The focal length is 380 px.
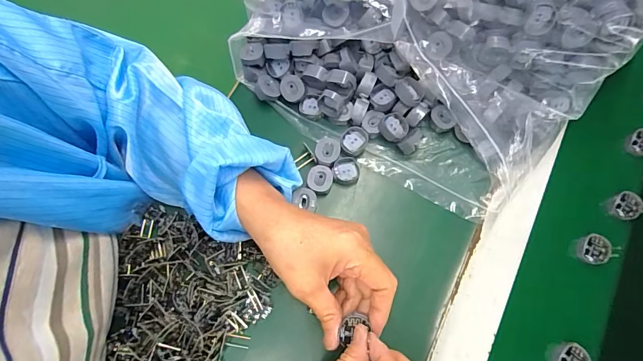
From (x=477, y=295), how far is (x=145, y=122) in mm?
350

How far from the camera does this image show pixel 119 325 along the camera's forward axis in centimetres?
34.8

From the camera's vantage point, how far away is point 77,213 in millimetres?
283

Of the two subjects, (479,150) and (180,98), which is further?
(479,150)

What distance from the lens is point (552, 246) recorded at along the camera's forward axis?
404 mm

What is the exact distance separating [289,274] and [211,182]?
0.09 metres

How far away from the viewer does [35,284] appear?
0.856ft

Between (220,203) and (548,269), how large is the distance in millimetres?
336

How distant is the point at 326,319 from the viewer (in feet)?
0.99

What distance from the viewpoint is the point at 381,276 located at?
11.37 inches

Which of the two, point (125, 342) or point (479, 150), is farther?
point (479, 150)

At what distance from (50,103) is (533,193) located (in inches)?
16.85

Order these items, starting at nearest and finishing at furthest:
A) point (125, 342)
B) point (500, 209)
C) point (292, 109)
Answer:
point (125, 342) < point (500, 209) < point (292, 109)

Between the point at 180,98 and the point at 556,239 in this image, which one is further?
the point at 556,239

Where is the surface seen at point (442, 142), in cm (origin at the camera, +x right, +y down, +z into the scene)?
(12.8, -4.0, 40.7)

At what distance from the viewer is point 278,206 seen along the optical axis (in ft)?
1.03

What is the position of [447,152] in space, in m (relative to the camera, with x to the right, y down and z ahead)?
(0.132, -0.030, 0.403)

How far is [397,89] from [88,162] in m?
0.28

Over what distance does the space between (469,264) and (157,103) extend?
33.1cm

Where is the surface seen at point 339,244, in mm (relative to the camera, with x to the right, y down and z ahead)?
(14, 48, 285)

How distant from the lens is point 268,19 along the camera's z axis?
1.259 feet

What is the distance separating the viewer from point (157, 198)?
372 mm

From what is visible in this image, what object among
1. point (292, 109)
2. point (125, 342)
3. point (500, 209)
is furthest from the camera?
point (292, 109)
